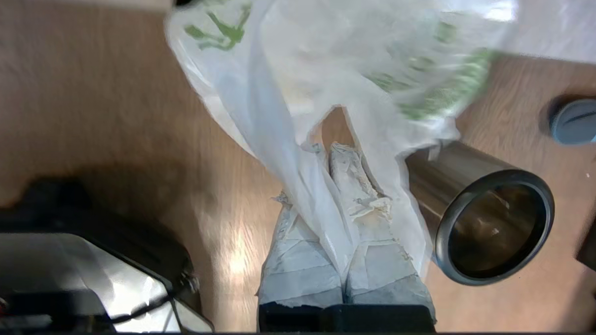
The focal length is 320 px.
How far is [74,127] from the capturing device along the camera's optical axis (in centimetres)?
60.8

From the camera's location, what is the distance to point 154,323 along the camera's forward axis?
51.3 centimetres

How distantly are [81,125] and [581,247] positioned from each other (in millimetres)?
1392

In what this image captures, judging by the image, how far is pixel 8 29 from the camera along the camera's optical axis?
54.6cm

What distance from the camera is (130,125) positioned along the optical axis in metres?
0.625

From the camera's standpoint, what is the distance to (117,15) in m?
0.568

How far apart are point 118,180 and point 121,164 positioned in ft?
0.121

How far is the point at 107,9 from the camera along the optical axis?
0.563 metres

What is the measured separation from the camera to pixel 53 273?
0.465m

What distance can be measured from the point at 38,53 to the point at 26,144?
173 millimetres

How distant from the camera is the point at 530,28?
28.75 inches

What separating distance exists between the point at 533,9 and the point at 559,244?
700 mm

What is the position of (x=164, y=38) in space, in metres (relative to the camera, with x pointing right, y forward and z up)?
(-0.249, 0.593, 0.239)

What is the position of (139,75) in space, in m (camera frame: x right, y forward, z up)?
(-0.300, 0.603, 0.174)

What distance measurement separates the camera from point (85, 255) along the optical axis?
0.465 meters

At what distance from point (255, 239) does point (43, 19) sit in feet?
1.905

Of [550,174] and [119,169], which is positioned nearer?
[119,169]

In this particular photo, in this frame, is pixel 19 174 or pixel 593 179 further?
pixel 593 179

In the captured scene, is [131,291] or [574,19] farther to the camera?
[574,19]

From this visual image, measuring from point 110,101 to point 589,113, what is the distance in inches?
42.77

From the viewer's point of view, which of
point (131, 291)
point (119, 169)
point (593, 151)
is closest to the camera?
point (131, 291)

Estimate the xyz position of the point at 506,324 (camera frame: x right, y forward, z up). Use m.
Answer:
(0.693, 1.040, -0.522)

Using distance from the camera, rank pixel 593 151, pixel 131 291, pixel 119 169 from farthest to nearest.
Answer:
pixel 593 151
pixel 119 169
pixel 131 291
